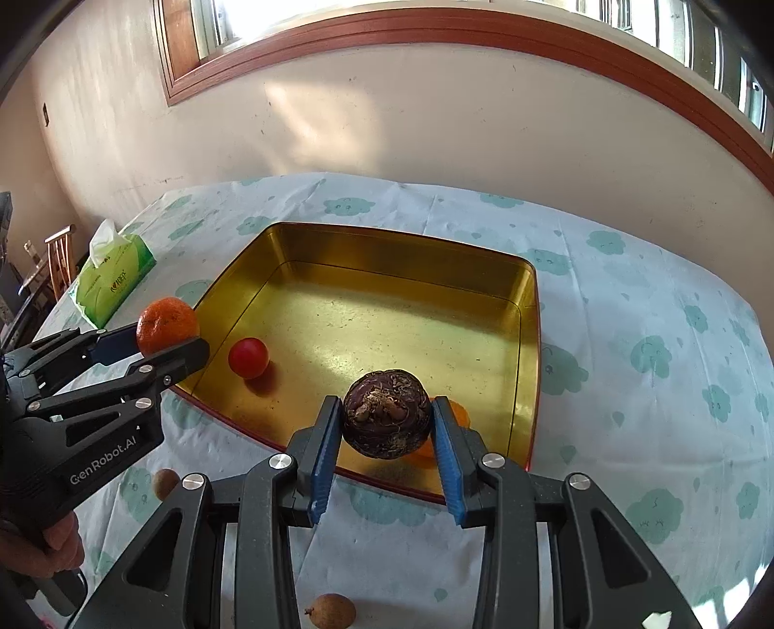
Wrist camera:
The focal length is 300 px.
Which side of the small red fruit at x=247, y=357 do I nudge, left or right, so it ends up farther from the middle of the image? Right
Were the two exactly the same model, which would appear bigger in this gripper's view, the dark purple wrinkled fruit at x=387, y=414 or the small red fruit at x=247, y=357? The dark purple wrinkled fruit
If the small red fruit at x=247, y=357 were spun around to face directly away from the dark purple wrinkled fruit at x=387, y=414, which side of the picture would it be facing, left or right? Left
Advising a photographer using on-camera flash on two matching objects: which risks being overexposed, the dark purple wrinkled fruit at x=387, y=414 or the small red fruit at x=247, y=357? The dark purple wrinkled fruit
